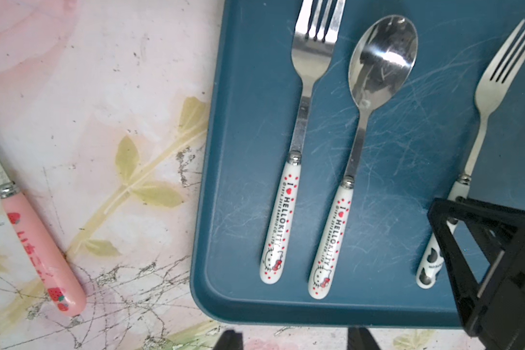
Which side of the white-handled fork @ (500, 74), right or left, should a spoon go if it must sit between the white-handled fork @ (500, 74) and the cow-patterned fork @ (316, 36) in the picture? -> Left
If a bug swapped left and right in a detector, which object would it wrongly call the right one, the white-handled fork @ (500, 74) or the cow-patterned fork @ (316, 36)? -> The cow-patterned fork
